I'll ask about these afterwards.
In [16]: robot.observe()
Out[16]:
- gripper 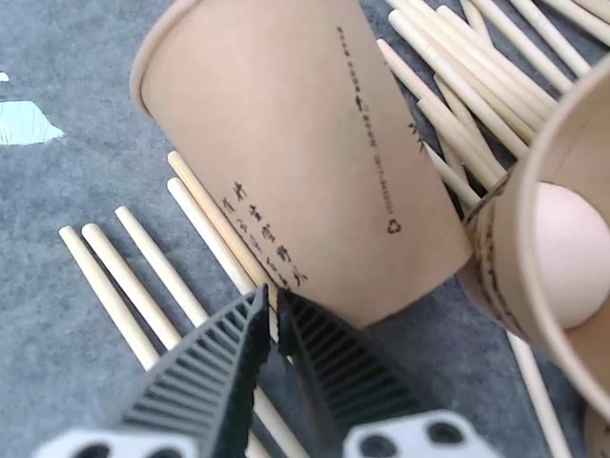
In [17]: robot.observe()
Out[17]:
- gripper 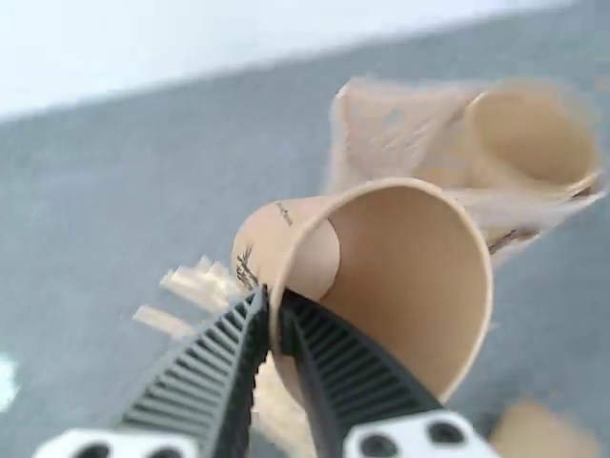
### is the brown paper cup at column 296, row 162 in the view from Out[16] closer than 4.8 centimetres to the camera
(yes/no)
no

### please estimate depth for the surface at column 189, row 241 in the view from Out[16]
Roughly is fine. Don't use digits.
fifteen centimetres

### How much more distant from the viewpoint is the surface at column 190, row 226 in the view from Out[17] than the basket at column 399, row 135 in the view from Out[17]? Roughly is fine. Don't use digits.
nine centimetres

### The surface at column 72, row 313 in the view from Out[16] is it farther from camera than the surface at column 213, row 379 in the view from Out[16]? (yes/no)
yes

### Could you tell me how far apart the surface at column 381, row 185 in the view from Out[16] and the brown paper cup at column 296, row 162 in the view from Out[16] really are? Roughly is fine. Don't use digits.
two centimetres

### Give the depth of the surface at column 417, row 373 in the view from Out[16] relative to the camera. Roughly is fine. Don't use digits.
fifteen centimetres

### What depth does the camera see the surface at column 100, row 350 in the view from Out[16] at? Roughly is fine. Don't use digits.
fourteen centimetres

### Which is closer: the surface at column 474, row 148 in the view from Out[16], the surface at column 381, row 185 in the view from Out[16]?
the surface at column 381, row 185 in the view from Out[16]

